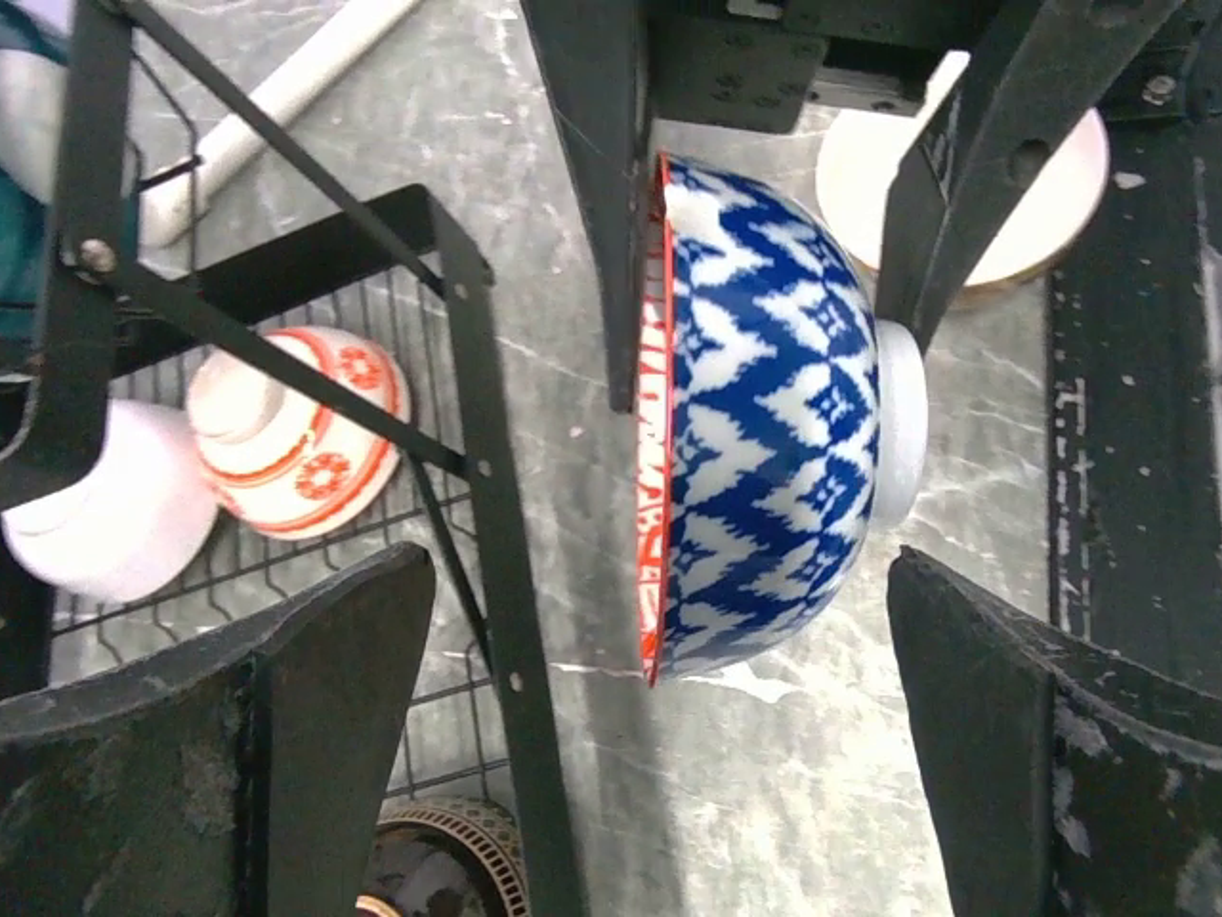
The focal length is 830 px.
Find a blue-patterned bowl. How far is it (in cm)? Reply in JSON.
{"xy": [779, 381], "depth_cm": 13.5}
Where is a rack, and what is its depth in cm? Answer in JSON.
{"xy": [386, 297], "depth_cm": 48.0}
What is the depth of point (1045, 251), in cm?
32.1
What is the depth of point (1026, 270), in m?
0.322
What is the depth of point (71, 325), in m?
0.188
